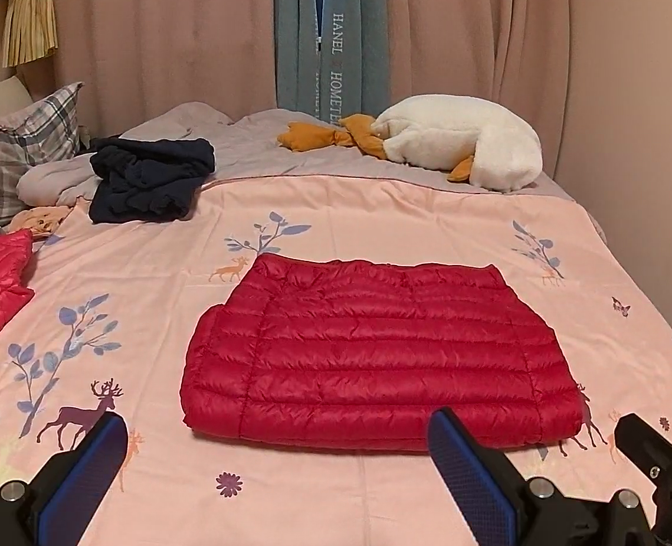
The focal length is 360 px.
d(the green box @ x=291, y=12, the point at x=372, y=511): not visible
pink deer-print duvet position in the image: x=284, y=517
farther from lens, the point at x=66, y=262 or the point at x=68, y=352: the point at x=66, y=262
